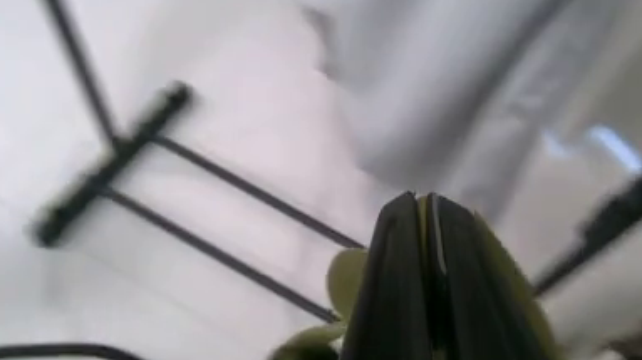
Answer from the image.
Tell me which of point (210, 163) and point (287, 15) is more distant from the lens.
Answer: point (287, 15)
Next: point (15, 307) or point (537, 233), which is closer to the camera?
Answer: point (15, 307)
For this image, determine the depth of point (98, 56). Measure in cm. Leave out the unit.
Answer: 117.9
Find the depth of point (285, 156). Measure in cm. Leave out the unit.
Answer: 109.4
From the viewpoint of this shot, is point (220, 54) under 210 centimetres away?
Answer: yep
how far is it point (210, 163) to point (287, 15)
Measure in cm. Leave out the unit.
Answer: 43.7
